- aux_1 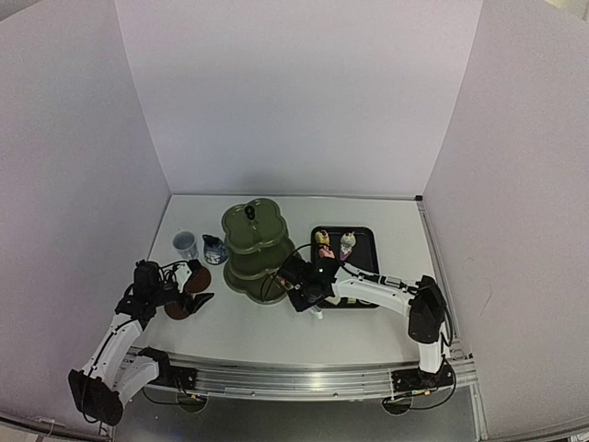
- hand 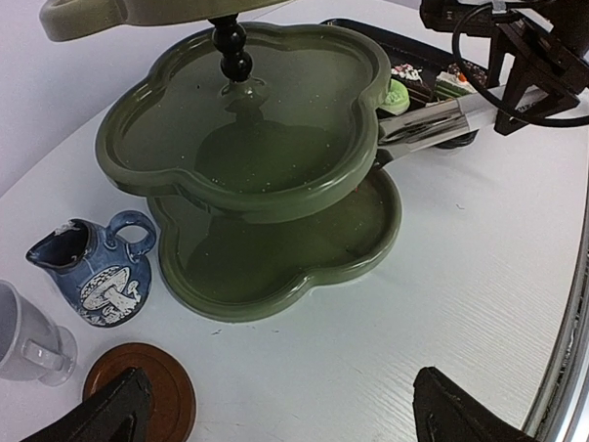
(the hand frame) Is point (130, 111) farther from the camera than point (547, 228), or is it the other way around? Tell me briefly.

point (547, 228)

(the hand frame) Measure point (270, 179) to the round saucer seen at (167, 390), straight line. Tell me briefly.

~0.20 metres

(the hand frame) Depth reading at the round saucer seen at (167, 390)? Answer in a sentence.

The camera is 0.24 metres from the round saucer seen at (167, 390).

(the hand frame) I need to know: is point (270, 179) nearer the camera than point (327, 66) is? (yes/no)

yes

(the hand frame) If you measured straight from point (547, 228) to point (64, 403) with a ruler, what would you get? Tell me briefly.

Around 0.55 metres, point to point.

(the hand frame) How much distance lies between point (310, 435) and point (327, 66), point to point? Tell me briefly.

About 0.30 metres apart.

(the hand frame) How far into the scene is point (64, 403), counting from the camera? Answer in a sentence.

Its depth is about 0.23 metres.

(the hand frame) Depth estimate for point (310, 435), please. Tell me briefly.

Depth: 0.22 metres.

